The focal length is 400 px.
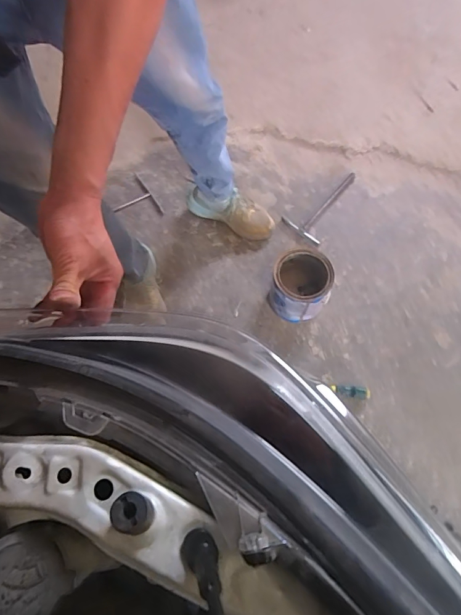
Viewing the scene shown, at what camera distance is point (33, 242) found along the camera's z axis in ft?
4.158

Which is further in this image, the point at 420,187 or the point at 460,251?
the point at 420,187

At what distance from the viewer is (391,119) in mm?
1473

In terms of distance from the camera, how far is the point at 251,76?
1.601 m

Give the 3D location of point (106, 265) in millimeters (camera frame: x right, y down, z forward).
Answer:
(-126, -43, 402)

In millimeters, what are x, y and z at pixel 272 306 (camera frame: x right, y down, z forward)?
(122, -3, 1141)

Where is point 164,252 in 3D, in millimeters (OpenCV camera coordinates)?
(-207, -171, 1239)

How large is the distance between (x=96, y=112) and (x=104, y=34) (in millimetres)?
63

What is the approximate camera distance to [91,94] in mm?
363

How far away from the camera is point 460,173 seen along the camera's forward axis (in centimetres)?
137.8

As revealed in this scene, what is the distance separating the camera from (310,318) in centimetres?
113.5

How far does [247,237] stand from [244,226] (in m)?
0.041

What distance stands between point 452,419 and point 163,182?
3.769 feet

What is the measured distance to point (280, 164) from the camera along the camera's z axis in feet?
4.565

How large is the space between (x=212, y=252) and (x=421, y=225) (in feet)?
2.258

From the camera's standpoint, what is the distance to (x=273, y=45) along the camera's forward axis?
65.93 inches

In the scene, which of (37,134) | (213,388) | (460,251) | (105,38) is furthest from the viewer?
(460,251)

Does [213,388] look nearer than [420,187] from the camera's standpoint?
Yes

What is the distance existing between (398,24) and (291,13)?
0.513 meters

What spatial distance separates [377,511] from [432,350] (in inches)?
39.00

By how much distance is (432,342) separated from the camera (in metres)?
1.128

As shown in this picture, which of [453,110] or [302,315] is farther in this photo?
[453,110]

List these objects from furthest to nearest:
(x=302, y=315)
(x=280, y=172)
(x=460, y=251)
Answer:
1. (x=280, y=172)
2. (x=460, y=251)
3. (x=302, y=315)
